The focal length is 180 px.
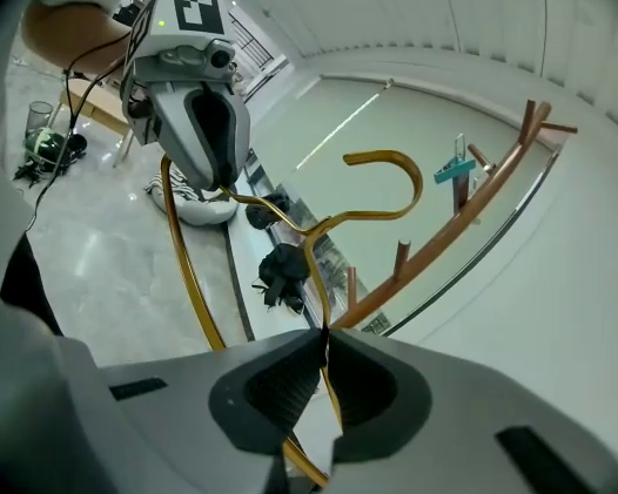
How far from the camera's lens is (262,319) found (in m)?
1.211

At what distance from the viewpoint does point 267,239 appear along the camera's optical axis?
6.194 feet

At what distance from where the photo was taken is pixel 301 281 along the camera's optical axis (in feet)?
4.403

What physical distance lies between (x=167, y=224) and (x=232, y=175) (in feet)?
5.993

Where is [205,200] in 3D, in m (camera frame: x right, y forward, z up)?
(-1.146, 1.777, 0.507)

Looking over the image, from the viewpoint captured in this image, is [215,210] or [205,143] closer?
[205,143]

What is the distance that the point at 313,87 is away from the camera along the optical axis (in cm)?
254.2

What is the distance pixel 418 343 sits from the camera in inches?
25.29

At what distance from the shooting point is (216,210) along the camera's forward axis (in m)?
1.748

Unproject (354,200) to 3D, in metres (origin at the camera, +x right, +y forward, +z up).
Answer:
(0.354, 1.337, 0.371)

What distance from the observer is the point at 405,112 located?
1.240 m

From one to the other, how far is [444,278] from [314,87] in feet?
11.642

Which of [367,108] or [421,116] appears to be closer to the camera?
[421,116]

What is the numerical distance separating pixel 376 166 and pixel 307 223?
79.7cm

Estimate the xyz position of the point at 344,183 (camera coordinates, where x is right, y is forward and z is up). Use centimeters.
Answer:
(30.3, 144.0, 54.3)

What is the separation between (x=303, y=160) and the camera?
1.919 metres

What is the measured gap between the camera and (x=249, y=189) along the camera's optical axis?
2.651m

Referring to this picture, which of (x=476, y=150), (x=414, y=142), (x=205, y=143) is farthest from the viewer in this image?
(x=414, y=142)

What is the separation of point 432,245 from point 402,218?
89.4 centimetres

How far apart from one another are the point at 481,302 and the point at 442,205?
624 millimetres

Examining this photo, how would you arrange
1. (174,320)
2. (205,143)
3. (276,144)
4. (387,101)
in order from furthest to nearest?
(276,144), (387,101), (174,320), (205,143)

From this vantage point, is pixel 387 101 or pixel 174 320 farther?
pixel 387 101

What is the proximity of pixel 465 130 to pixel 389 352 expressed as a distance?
1644 mm
